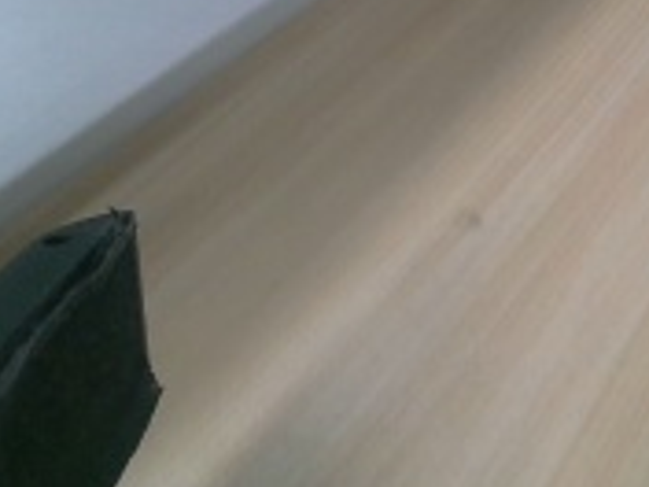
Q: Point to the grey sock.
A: not found
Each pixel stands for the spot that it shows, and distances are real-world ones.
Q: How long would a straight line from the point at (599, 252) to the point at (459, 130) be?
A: approx. 4.5cm
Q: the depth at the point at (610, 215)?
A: approx. 18.6cm
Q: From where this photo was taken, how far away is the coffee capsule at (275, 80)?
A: can't see any coffee capsule
